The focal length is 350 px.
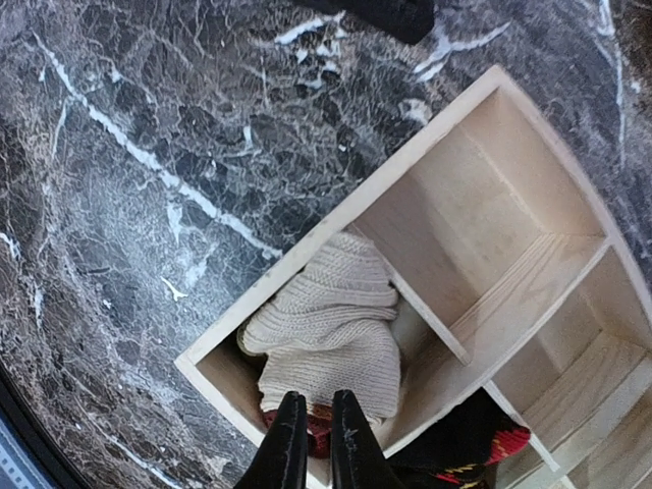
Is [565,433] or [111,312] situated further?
[111,312]

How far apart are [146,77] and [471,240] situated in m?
0.19

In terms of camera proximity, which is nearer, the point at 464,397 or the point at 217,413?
the point at 464,397

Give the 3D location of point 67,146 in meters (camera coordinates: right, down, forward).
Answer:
(-0.151, -0.060, 0.169)

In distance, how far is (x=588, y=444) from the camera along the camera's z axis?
11.0 centimetres

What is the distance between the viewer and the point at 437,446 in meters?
0.11

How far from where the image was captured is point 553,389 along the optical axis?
0.500 ft

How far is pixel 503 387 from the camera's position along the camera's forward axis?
0.525 feet

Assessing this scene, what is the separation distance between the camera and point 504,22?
0.15 metres

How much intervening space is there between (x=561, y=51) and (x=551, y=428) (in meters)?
0.21

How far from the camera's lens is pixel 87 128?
6.58 inches

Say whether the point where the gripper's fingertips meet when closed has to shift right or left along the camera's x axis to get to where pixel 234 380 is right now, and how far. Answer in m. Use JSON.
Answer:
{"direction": "left", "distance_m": 0.033}

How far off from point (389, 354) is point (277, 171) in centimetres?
9.6

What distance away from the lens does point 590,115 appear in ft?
0.48

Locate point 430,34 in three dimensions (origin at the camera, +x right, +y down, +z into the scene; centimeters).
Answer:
(5.9, -10.9, 15.1)

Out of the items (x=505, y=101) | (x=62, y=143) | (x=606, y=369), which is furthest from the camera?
(x=62, y=143)

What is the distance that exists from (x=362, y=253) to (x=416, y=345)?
7.6 centimetres

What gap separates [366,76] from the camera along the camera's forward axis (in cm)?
15.5

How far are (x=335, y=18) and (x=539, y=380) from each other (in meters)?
0.22

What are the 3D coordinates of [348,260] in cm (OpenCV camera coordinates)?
(1.0, 0.5, 11.1)

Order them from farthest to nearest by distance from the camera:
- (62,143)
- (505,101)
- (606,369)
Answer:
(62,143), (606,369), (505,101)

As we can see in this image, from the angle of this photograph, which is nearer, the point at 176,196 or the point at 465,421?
the point at 465,421

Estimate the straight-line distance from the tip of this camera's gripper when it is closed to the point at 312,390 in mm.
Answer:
18

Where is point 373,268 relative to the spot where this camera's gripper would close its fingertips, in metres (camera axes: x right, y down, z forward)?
(0.018, -0.044, 0.019)

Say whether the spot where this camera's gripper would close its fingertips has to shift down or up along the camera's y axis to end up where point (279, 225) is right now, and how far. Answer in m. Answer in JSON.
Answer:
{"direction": "up", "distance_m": 0.061}

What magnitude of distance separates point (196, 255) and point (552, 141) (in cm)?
16.3

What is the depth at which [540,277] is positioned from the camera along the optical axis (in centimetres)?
12.5
